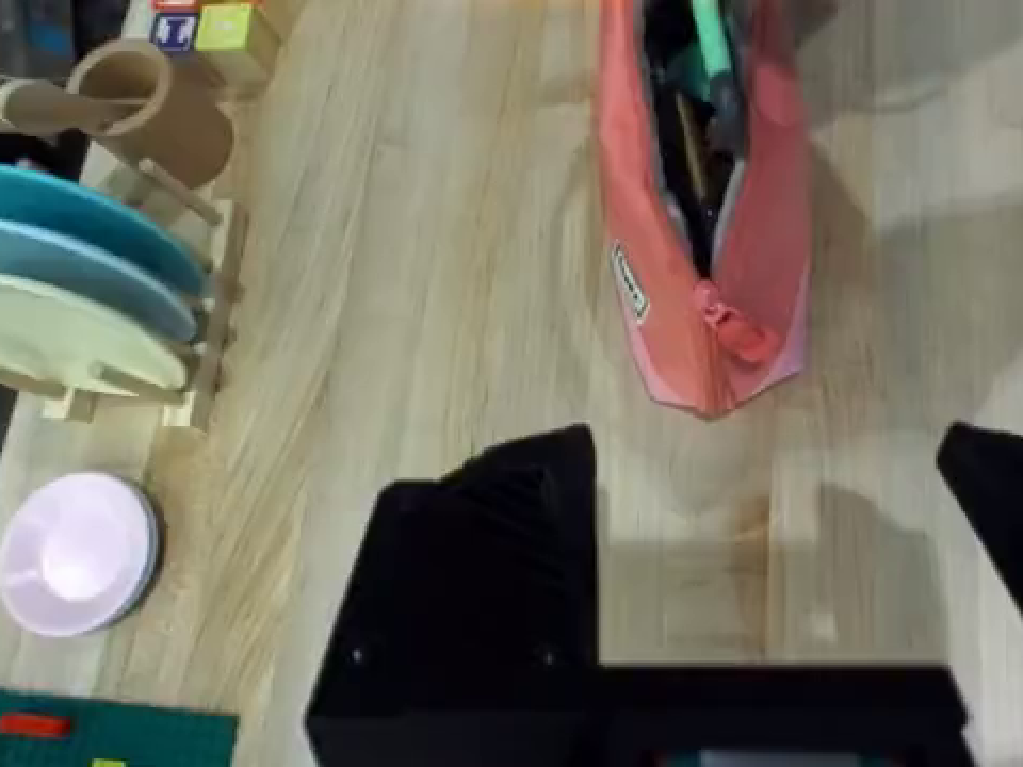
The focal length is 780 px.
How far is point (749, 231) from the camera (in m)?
0.31
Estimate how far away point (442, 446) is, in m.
0.39
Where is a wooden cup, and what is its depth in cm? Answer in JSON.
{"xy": [150, 111], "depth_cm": 39.4}
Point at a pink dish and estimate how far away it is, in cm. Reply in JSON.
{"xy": [77, 557], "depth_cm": 38.7}
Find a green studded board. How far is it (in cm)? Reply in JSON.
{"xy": [163, 733], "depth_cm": 36.7}
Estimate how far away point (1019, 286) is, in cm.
37.6
